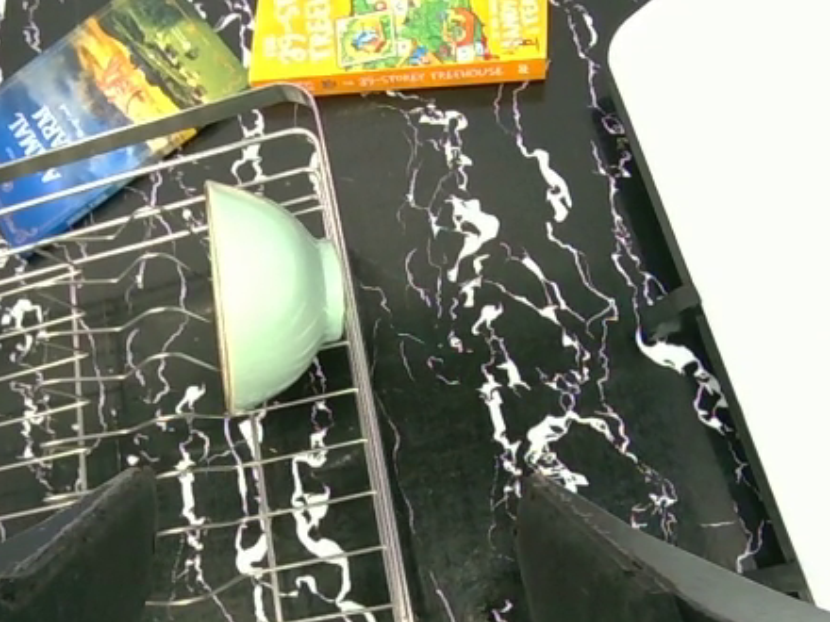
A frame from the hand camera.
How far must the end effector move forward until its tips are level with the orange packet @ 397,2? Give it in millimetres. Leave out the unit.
437
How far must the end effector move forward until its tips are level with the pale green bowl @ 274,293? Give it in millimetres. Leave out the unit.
177
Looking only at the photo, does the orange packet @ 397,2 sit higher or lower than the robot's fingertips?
higher
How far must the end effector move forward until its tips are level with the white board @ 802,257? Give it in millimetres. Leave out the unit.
195
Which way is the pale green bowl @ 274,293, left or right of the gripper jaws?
left
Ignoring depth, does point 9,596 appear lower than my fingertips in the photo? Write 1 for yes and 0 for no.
1
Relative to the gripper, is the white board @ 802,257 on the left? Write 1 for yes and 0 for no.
0
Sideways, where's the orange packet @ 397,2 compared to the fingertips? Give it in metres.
right 0.043
